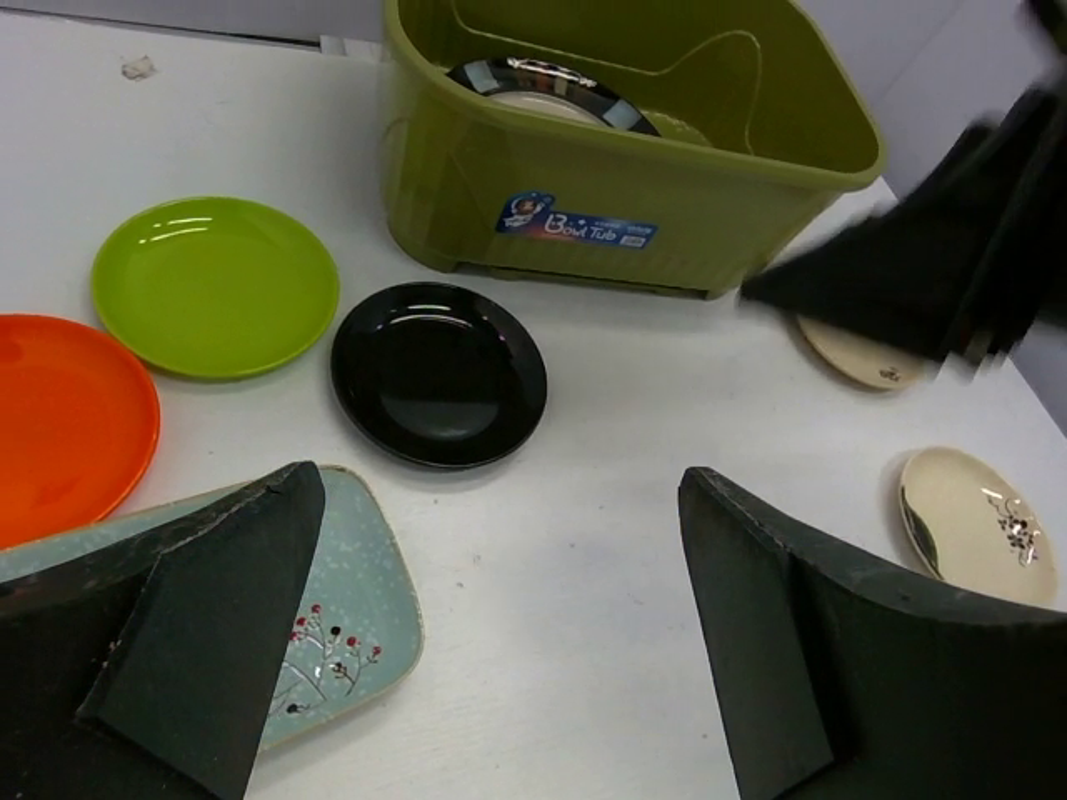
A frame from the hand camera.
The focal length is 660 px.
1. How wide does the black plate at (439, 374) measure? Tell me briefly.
Looks like 150 mm.
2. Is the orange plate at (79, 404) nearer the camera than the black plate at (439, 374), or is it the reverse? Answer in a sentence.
Pretty sure it's the orange plate.
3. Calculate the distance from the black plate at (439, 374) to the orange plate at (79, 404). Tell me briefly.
Around 218 mm, point to point.
